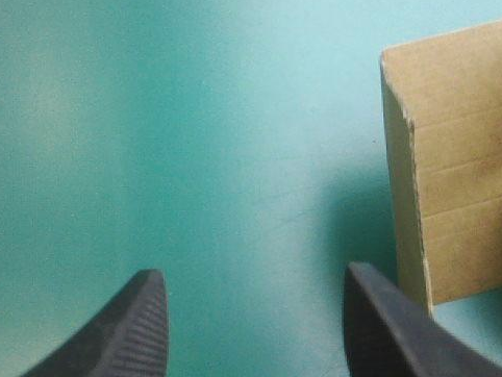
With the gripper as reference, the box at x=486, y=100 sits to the right.
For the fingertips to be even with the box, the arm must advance 179mm.
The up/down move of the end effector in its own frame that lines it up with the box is 5mm up.
